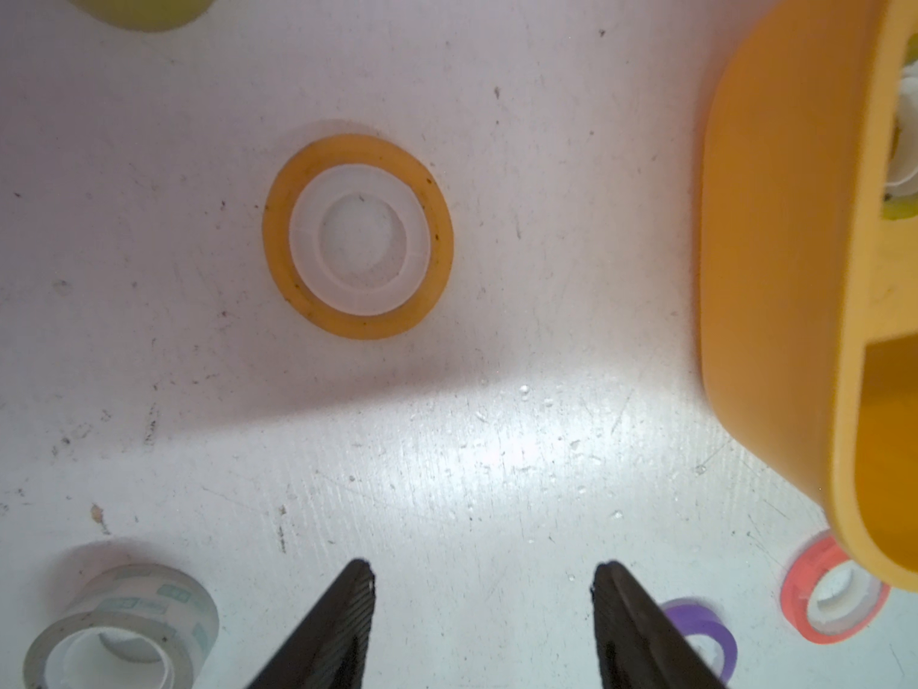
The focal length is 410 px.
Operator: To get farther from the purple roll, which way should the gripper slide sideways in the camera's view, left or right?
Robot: left
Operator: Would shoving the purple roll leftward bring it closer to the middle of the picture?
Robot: yes
